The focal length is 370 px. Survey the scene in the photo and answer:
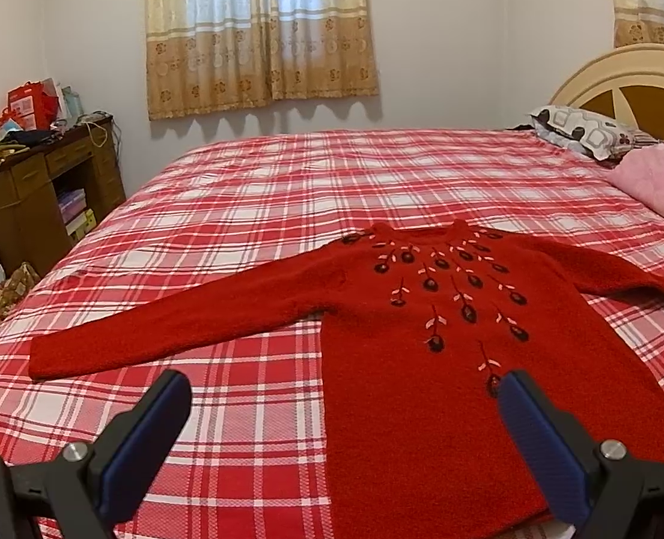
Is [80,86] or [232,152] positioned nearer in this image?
[232,152]

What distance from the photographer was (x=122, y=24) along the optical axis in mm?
1559

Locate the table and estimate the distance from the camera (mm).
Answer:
(34, 182), 1193 mm

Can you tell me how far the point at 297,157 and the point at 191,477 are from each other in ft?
2.921

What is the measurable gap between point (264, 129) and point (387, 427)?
2.023m

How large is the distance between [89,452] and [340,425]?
0.234 metres

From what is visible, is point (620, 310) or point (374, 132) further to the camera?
point (374, 132)

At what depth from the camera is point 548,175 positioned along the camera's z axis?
80.9cm

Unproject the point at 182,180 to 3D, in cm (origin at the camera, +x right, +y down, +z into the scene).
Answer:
(-38.9, -23.1, 88.4)

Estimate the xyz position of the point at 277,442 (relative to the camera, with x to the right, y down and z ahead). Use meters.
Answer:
(-0.044, 0.136, 0.266)

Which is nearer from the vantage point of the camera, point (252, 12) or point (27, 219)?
point (27, 219)

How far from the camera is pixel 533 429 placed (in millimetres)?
81

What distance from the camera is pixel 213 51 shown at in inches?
66.87

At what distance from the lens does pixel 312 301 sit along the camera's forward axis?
1.327 ft

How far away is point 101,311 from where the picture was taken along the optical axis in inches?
15.99

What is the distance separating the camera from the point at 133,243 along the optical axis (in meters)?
0.564

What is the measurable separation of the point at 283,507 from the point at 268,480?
0.082 feet

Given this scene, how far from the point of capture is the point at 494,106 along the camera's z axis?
199.4 centimetres
